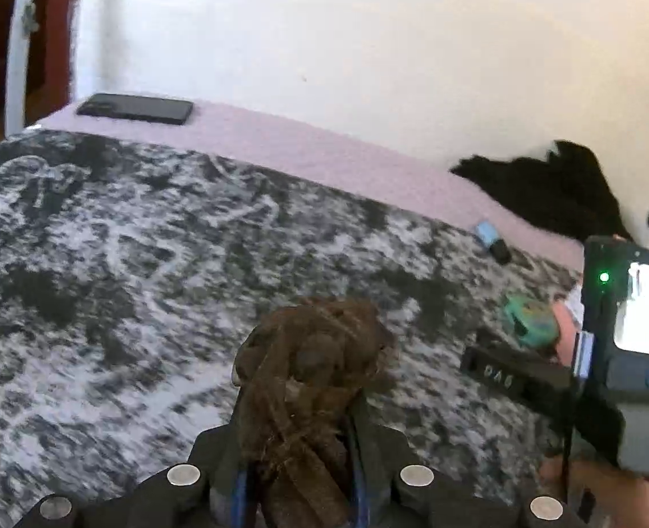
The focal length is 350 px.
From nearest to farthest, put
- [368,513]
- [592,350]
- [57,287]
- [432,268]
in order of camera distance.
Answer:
[368,513], [592,350], [57,287], [432,268]

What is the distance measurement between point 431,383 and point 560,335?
0.173 meters

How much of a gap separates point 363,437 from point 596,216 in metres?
0.619

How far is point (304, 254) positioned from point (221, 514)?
0.924 ft

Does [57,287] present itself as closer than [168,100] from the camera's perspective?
Yes

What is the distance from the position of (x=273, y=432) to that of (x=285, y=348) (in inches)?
0.96

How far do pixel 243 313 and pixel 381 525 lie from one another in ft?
0.751

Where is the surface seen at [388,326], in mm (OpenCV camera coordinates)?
(54, 52, 309)

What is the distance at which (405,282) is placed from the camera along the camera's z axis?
350 mm

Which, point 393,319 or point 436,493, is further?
point 393,319

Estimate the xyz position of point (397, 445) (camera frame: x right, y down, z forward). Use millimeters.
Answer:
(19, 46, 87)

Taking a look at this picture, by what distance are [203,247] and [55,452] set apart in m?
0.206

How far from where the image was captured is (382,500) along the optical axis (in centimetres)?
6.9

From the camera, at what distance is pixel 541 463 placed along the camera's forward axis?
0.244 metres

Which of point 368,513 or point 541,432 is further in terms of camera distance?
point 541,432

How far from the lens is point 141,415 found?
205 millimetres

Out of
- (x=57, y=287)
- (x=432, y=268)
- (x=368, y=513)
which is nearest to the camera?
(x=368, y=513)

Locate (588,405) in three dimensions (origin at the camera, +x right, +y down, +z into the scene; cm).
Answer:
(14.6, 7.4, 15.7)

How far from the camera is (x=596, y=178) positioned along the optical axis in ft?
1.611

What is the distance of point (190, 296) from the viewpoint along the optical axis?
0.277 metres

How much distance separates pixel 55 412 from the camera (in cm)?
18.3

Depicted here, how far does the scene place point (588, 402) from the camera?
0.157m

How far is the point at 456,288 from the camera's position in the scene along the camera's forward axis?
14.17 inches
